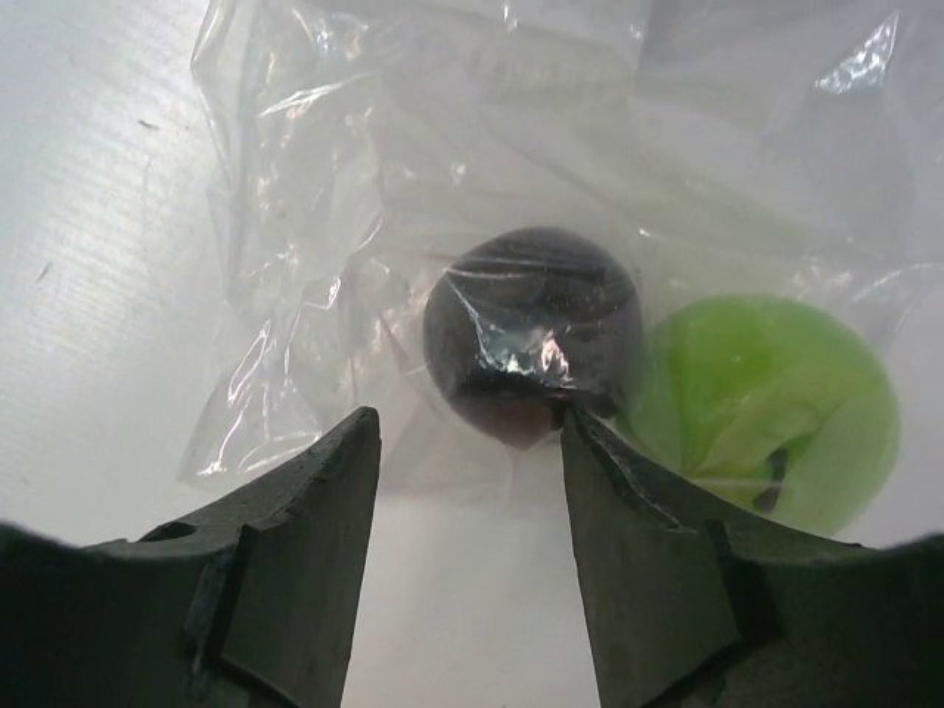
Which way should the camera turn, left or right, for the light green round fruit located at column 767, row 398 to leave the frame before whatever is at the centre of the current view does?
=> left
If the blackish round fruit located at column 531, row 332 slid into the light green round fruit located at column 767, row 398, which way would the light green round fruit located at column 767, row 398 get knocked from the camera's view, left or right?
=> right
